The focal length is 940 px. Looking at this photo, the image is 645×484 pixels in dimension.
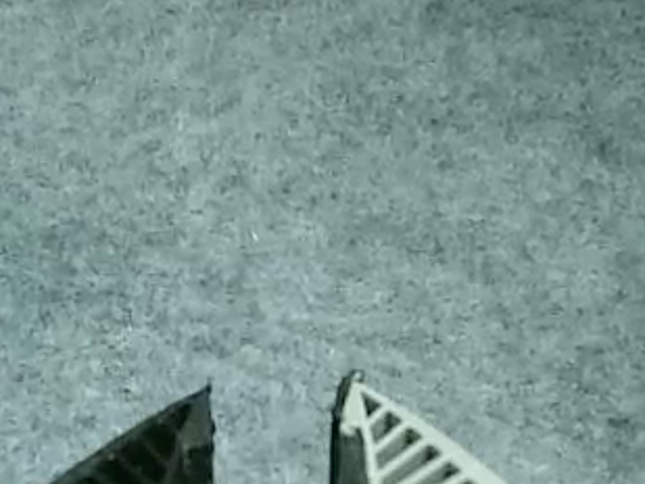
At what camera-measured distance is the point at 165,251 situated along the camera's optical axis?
0.681 feet

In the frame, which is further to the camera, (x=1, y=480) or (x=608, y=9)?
(x=608, y=9)

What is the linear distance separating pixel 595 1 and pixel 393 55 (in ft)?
0.17

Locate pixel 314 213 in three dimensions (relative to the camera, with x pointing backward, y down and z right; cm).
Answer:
(-21.4, -0.6, -0.2)

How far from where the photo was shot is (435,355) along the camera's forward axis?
210 mm

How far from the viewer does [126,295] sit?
204 millimetres

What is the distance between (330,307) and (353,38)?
0.215 ft

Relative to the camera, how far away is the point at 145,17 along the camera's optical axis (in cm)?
22.2

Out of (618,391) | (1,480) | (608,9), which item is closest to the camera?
(1,480)

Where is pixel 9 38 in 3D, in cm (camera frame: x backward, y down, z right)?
(-21.7, -4.7, -7.2)

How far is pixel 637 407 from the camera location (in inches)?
8.35

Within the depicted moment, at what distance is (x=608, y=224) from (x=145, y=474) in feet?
0.47

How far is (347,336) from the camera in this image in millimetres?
208

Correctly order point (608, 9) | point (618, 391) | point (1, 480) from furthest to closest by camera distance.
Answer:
point (608, 9) > point (618, 391) > point (1, 480)

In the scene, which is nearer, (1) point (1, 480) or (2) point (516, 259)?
(1) point (1, 480)

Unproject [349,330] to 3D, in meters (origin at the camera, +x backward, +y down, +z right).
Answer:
(-0.208, 0.020, 0.006)

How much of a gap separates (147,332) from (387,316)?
53 mm

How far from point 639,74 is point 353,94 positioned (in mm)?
70

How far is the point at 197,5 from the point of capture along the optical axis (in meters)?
0.22

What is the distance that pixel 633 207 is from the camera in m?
0.23

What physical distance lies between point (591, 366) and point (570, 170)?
46 millimetres

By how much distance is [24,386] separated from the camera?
196 mm

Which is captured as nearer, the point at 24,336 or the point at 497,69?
the point at 24,336
